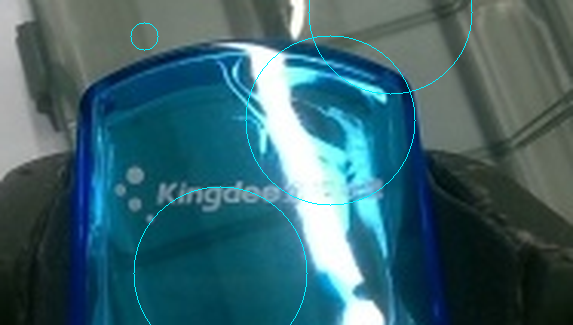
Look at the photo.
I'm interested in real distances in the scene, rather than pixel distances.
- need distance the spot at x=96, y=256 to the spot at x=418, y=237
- About 4.3 cm.
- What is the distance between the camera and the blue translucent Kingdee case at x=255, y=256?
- About 8.7 cm.
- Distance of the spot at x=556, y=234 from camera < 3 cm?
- No.
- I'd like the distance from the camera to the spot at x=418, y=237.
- About 9.2 cm.
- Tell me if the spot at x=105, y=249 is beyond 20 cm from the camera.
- No.
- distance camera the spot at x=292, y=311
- About 8.6 cm.
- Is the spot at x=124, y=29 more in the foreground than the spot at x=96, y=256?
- No.
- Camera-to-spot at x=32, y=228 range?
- About 7.7 cm.
